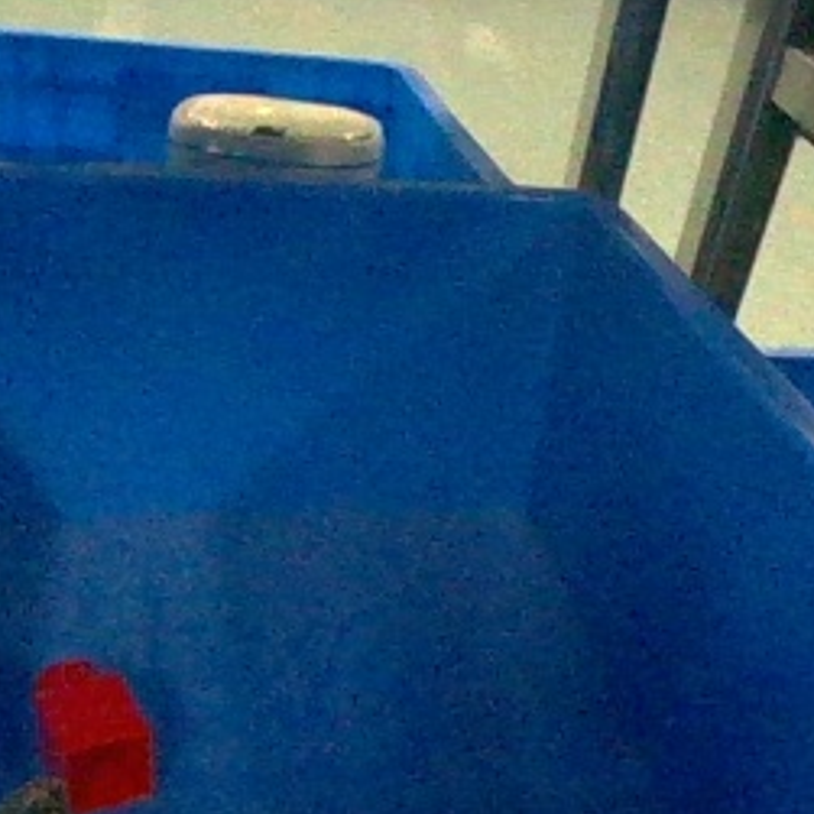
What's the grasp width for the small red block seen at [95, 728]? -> 3.5 cm
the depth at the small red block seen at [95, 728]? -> 46.0 cm
